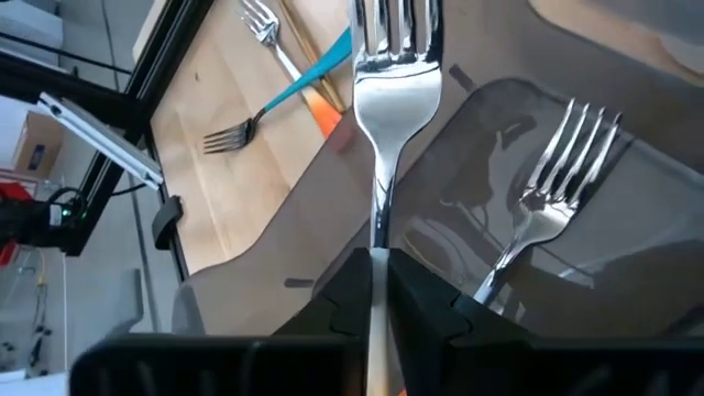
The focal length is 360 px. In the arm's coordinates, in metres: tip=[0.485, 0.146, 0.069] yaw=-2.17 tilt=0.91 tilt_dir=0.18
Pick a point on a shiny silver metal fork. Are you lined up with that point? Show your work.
Shiny silver metal fork: pixel (546, 209)
Spot straight below the gripper: (480, 270)
Error right in the picture: about 0.031 m
Error up in the picture: about 0.024 m
Picture right, in the arm's axes = (cos(yaw), sin(yaw)) = (cos(-2.17), sin(-2.17)) = (-0.564, -0.826)
Picture up, in the arm's axes = (-sin(yaw), cos(yaw)) = (0.826, -0.564)
Move = error right * picture right + error up * picture up = 0.031 * (-0.564, -0.826) + 0.024 * (0.826, -0.564) = (0.002, -0.039) m
Goal = tip + move = (0.485, 0.146) + (0.002, -0.039) = (0.487, 0.107) m
Distance to move = sqrt(0.002^2 + (-0.039)^2) = 0.039 m
Lined up (within 0.02 m)? 0.039 >= 0.02, so no
